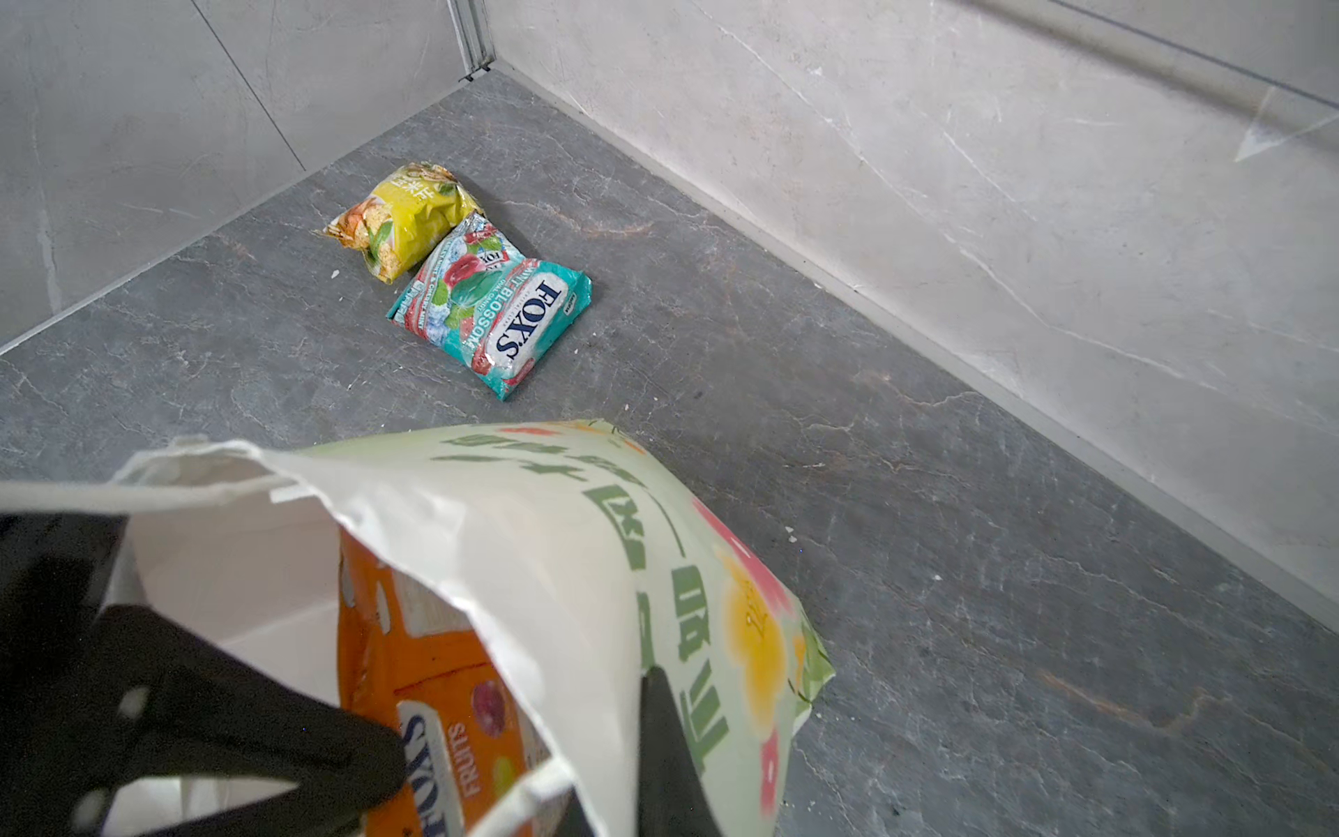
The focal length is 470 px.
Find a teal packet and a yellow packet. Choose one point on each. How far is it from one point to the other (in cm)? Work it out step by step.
Teal packet: pixel (490, 303), depth ≈ 40.9 cm
Yellow packet: pixel (415, 204), depth ≈ 43.4 cm
Difference in the image plane ≈ 11.9 cm
Depth difference = 43.4 − 40.9 = 2.5 cm
Total distance = √(difference in the image plane² + depth difference²) = √(11.9² + 2.5²) = 12.2 cm
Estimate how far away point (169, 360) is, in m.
0.432
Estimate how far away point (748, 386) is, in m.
0.412
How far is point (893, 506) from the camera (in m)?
0.365
